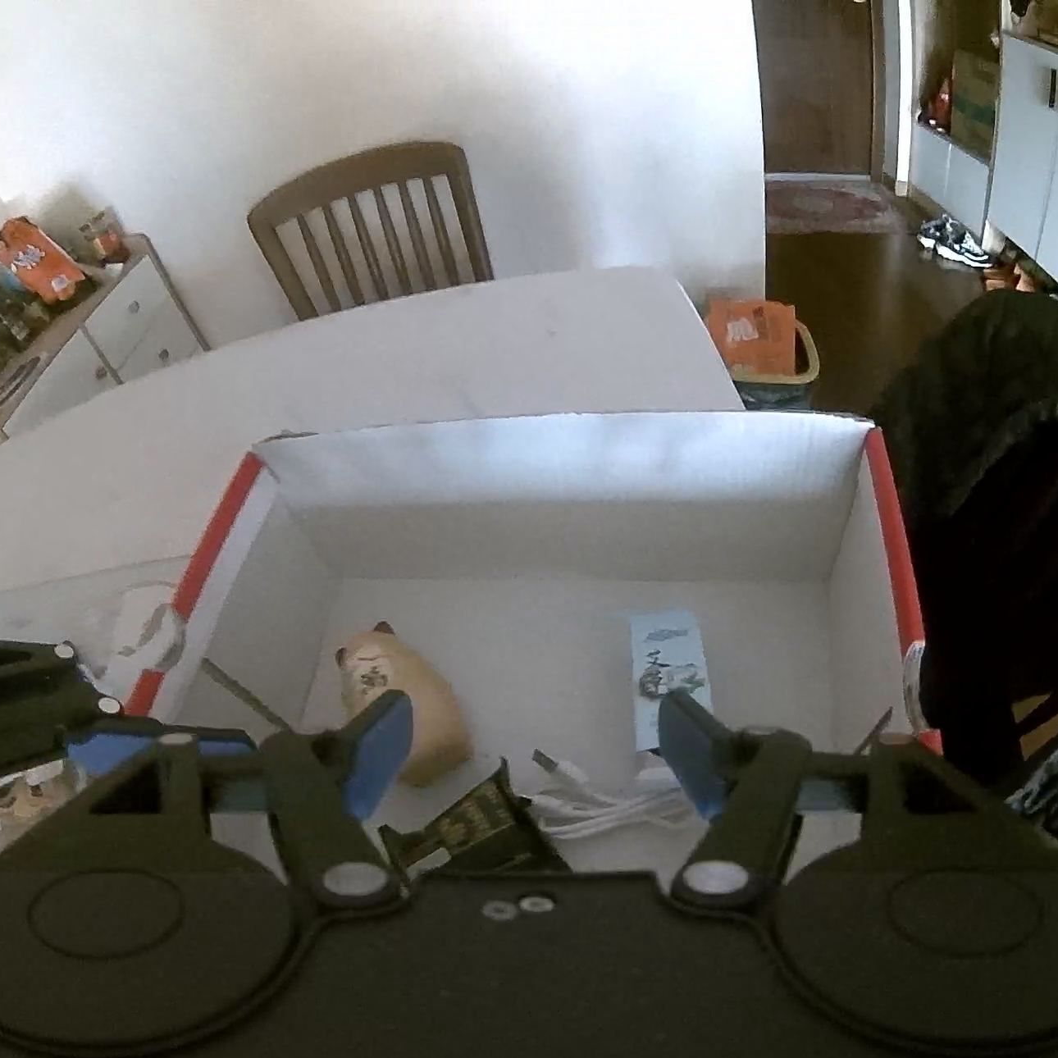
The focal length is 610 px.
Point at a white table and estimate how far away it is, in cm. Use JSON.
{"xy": [470, 345], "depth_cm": 47.6}
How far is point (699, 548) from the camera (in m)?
0.28
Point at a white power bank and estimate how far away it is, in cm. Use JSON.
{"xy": [664, 668], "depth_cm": 23.7}
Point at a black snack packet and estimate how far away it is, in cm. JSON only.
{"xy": [480, 823], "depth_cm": 22.4}
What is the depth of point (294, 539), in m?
0.30
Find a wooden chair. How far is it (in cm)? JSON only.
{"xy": [377, 220], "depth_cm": 105.0}
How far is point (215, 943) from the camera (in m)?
0.04
